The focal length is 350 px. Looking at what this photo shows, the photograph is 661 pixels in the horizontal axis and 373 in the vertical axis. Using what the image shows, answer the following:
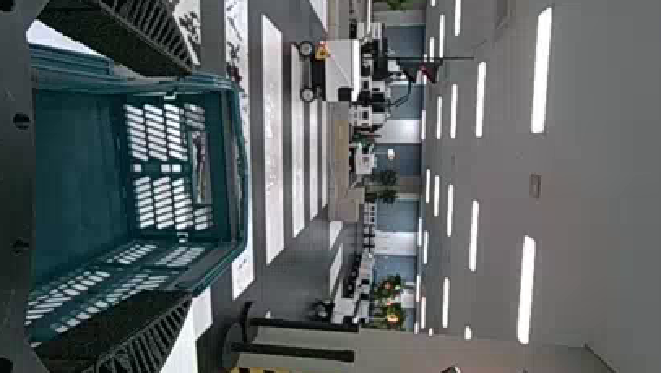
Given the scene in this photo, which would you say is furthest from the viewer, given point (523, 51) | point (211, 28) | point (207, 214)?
point (523, 51)

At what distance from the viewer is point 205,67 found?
2087 mm

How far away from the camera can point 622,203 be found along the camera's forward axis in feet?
7.972

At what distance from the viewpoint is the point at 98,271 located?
14.21 inches

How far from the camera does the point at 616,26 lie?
2558 millimetres

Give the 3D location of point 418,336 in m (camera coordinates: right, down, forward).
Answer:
(0.743, 1.275, 2.992)

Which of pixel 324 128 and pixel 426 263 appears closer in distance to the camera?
pixel 324 128

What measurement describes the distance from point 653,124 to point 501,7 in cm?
366.0

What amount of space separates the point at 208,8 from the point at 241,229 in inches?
82.69

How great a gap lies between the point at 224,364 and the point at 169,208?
2.315m

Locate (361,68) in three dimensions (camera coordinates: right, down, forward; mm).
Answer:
(764, -2927, 8707)

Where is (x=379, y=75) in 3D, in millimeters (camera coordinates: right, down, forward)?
(1344, -3081, 9702)

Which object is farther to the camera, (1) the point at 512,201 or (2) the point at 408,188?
(2) the point at 408,188

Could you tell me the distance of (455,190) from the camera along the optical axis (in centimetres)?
805.3

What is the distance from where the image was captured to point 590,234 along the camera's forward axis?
9.208ft

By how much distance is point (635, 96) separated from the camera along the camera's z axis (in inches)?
91.51

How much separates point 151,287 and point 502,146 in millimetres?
5346

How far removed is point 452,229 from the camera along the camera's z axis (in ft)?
26.781

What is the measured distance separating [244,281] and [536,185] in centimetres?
316.9

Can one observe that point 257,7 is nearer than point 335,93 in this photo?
Yes

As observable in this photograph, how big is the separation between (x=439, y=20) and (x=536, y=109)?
7.955 m

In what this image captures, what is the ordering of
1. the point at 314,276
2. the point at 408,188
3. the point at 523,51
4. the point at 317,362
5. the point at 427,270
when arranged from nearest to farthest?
1. the point at 317,362
2. the point at 523,51
3. the point at 314,276
4. the point at 427,270
5. the point at 408,188

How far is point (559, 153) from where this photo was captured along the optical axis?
3.323 meters
